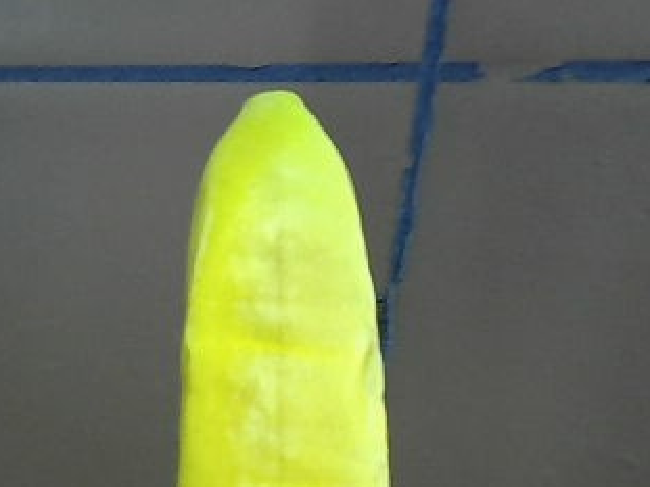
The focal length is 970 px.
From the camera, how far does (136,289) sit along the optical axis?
503mm

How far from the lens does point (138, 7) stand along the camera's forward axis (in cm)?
54.6

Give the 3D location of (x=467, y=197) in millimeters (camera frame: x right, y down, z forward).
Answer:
(63, -20, 450)

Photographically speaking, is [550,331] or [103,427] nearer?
[550,331]

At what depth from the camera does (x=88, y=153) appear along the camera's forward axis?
1.758ft

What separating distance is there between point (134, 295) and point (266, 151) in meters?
0.369

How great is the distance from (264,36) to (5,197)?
17.9 cm

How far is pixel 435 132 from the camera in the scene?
1.520 feet

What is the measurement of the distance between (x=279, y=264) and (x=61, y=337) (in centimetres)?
40.3

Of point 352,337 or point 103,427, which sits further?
point 103,427

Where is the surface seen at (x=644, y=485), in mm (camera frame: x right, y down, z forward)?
(125, 96, 397)

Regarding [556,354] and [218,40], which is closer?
[556,354]

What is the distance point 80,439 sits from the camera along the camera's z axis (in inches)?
19.43

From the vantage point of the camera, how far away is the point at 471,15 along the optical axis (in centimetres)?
47.1

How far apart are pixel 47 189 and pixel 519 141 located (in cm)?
26.1

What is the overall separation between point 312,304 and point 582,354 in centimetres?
30.3

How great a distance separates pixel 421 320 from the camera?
1.459 ft

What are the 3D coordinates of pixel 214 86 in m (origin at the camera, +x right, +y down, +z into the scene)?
(-0.059, -0.083, 0.515)

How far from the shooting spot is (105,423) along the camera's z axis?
1.610 ft

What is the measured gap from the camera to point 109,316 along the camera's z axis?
50.5 cm

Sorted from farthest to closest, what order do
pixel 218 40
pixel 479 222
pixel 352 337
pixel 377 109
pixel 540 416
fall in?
pixel 218 40, pixel 377 109, pixel 479 222, pixel 540 416, pixel 352 337

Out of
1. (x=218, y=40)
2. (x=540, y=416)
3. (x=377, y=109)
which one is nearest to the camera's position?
(x=540, y=416)

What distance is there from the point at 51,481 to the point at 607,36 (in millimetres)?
346
